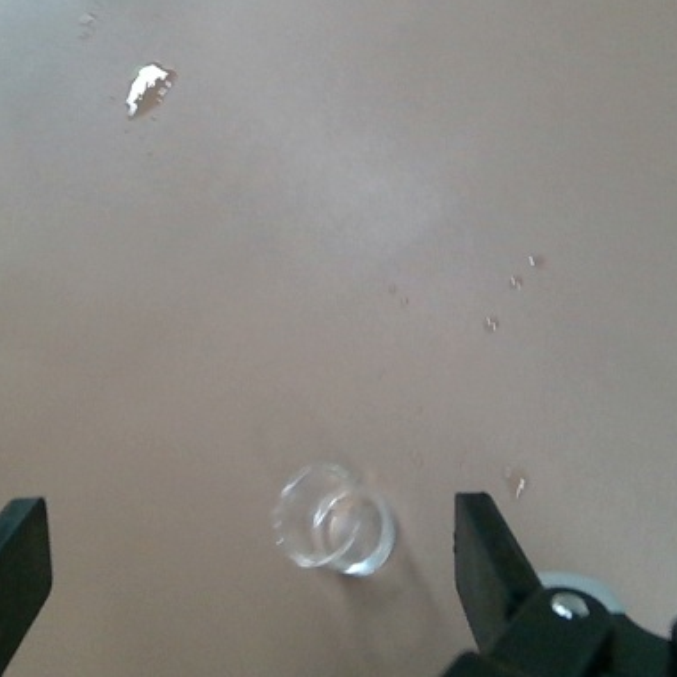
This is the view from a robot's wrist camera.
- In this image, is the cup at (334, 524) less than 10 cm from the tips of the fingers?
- no
